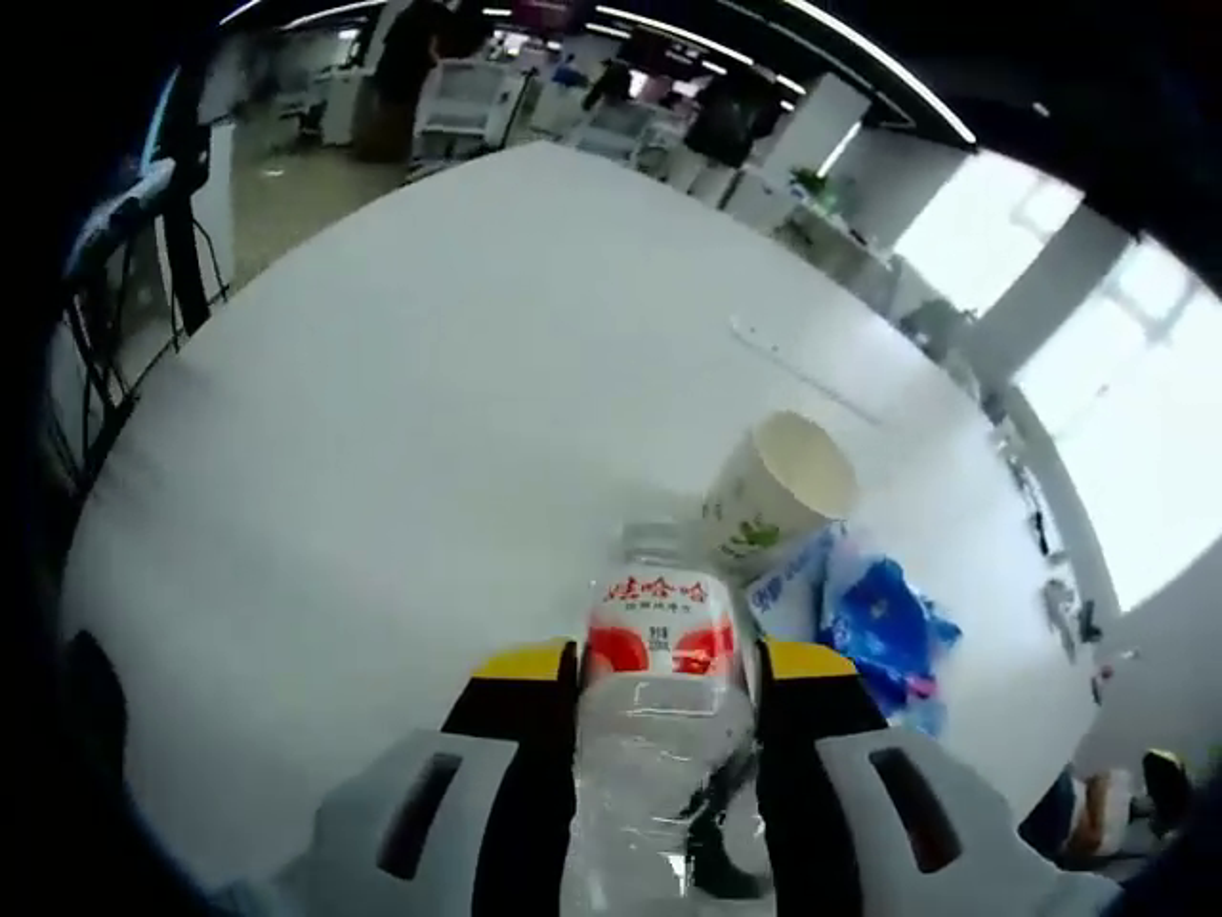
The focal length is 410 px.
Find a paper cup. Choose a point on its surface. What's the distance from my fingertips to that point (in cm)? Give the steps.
Where the fingertips would meet: pixel (643, 627), depth: about 12.4 cm
Paper cup: pixel (770, 482), depth: about 18.1 cm
Forward = object depth - fingertip depth = 18.1 - 12.4 = 5.7 cm
Right of the fingertips: about 5.7 cm
Down from the fingertips: about -4.5 cm
Distance = sqrt(forward^2 + right^2 + down^2) = sqrt(5.7^2 + 5.7^2 + (-4.5)^2) = 9.2 cm
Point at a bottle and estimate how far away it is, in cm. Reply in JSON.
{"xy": [663, 707], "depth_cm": 8.0}
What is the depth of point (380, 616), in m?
0.142
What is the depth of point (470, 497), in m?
0.195
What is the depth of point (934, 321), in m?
2.124
